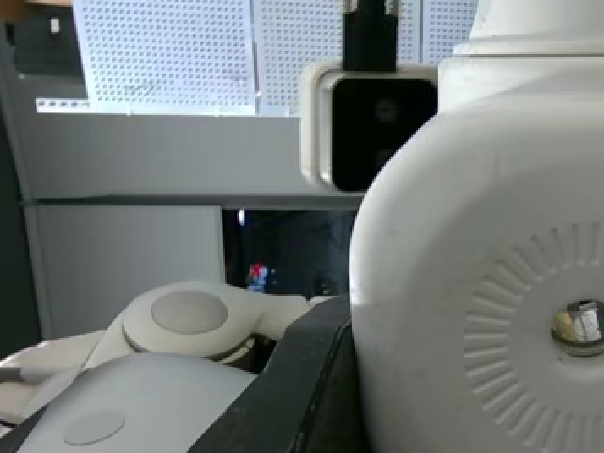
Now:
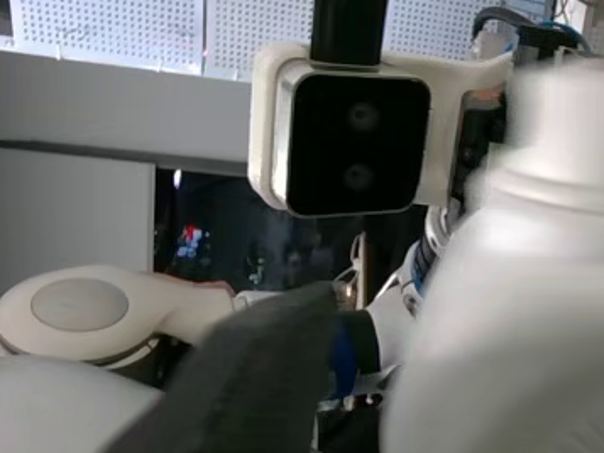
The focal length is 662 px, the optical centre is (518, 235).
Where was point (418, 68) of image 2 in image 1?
moved
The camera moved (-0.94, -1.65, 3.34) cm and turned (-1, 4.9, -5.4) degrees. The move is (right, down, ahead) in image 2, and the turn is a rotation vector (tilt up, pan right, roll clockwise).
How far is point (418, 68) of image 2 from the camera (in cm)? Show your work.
In image 1: it moved, so can't triangulate
Depth ≈ 20.5 cm
